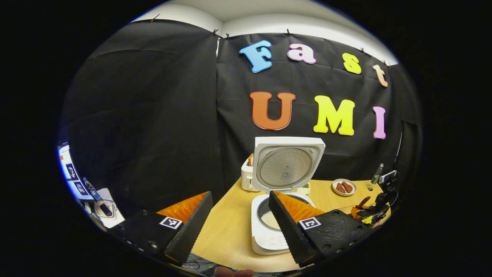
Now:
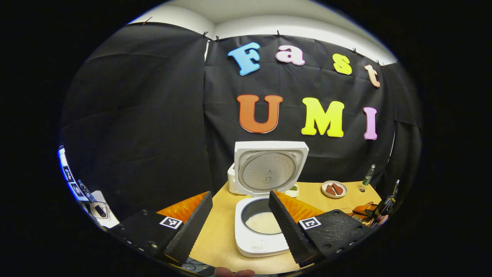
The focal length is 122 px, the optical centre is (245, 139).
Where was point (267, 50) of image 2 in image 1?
[278, 48]
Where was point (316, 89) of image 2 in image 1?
[328, 88]
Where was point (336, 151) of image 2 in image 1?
[346, 150]
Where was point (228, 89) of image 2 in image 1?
[241, 86]
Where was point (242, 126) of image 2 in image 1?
[255, 123]
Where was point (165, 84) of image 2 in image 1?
[178, 80]
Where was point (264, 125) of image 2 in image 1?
[277, 122]
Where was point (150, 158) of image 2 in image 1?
[162, 154]
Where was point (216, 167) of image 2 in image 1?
[227, 164]
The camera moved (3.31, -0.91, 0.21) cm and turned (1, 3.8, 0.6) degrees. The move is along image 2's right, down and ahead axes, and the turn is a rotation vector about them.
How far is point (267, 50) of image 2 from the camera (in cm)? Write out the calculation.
Match in image 1: (278, 48)
Lens distortion: too large to triangulate
Estimated depth: about 67.9 cm
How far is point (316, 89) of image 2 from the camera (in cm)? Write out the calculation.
Match in image 1: (328, 88)
Lens distortion: too large to triangulate
Estimated depth: about 67.3 cm
